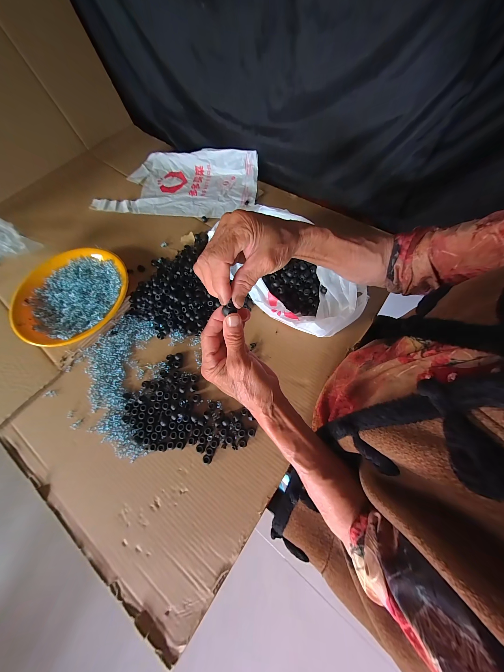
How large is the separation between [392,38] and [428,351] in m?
0.504

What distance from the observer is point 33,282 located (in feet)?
1.604

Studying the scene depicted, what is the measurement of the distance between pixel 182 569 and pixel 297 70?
886 millimetres

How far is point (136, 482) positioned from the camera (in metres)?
0.356

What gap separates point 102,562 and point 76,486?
0.117m

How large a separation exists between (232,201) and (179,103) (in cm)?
36.3

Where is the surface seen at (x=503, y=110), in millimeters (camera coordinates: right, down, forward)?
(366, -328, 312)

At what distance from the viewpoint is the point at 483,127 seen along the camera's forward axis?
332mm

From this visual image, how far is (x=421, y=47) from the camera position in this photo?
0.327 m

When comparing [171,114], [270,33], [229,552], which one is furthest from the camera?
[171,114]

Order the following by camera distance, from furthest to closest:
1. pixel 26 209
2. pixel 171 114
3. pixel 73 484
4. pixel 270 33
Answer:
pixel 171 114
pixel 26 209
pixel 270 33
pixel 73 484

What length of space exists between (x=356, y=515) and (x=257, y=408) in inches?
6.33

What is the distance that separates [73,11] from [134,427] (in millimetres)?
1083

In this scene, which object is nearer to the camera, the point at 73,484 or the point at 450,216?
the point at 73,484

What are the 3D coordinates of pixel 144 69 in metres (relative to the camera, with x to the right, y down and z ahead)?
(-0.306, -0.757, 0.607)

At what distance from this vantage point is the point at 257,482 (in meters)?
0.350

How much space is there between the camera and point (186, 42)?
507mm

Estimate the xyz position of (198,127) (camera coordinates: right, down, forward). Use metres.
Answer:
(-0.161, -0.630, 0.645)

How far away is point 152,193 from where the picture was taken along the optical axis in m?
0.624

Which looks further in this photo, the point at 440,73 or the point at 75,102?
the point at 75,102

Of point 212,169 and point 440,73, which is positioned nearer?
point 440,73

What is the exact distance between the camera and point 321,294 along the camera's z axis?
0.449 metres

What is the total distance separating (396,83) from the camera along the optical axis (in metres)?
0.368
